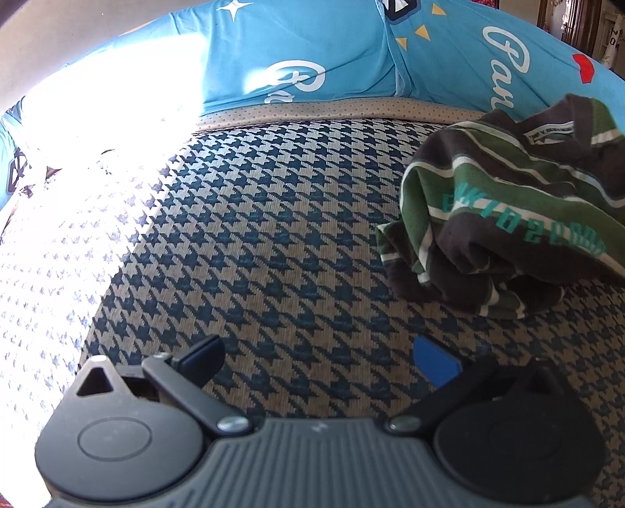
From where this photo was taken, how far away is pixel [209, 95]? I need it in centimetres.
about 32.3 cm
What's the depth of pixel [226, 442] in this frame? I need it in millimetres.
about 52 mm
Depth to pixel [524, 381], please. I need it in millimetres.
about 69 mm
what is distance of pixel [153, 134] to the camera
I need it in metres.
about 0.329 m
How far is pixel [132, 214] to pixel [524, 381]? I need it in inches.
about 13.0 in
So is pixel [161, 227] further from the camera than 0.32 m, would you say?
no
